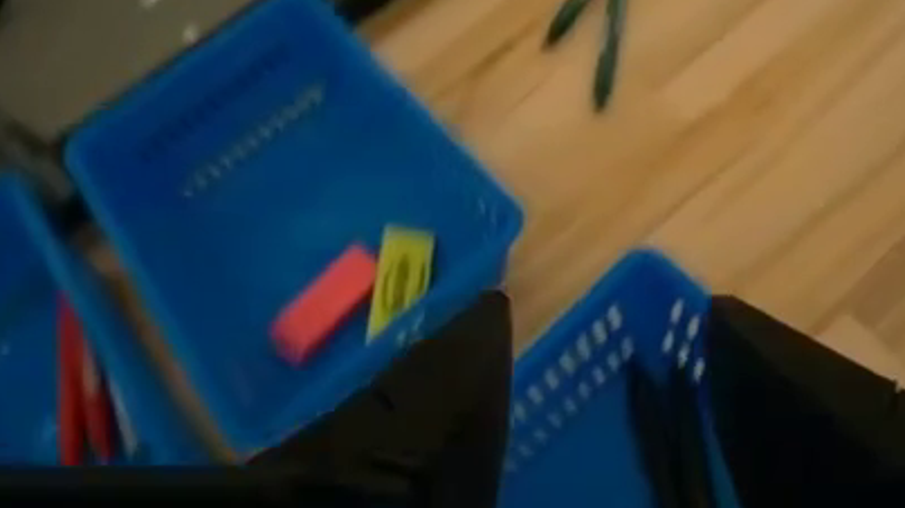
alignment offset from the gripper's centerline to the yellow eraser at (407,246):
0.069 m left; 0.055 m down.
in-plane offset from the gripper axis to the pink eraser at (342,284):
0.094 m left; 0.069 m down.
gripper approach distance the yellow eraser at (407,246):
0.167 m.
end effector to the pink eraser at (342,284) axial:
0.161 m.
